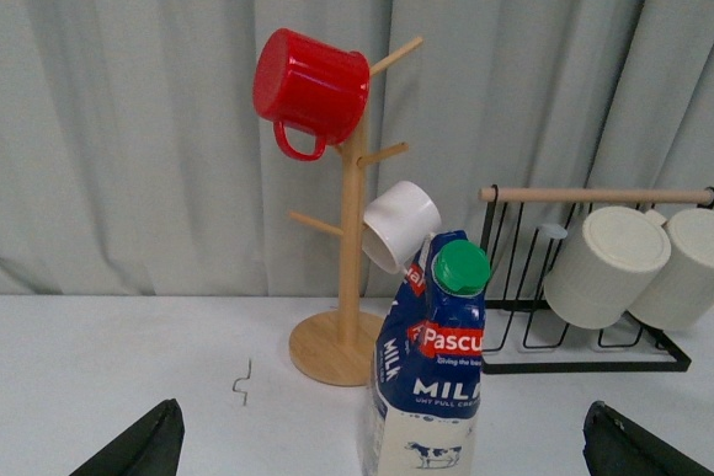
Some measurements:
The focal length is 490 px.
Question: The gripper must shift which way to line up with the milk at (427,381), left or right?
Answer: Right.

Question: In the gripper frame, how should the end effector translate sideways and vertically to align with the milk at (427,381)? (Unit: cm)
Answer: 5 cm to the right, 12 cm down.

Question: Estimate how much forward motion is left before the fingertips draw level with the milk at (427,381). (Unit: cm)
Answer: 15 cm.

